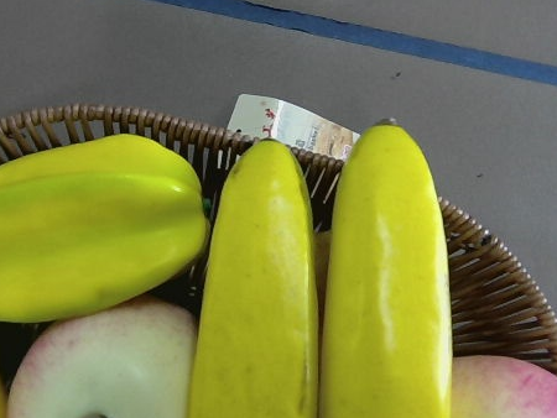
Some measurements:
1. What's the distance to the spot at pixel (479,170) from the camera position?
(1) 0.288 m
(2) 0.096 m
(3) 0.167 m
(1)
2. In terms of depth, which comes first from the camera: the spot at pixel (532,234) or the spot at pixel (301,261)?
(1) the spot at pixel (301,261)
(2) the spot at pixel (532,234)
(1)
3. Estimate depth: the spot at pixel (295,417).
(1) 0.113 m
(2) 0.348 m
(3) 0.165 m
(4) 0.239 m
(3)
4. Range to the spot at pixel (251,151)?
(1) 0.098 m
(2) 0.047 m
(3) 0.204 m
(3)
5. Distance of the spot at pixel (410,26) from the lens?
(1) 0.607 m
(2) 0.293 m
(2)
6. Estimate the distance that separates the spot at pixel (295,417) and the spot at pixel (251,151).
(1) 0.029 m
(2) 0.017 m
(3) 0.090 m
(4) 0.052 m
(3)
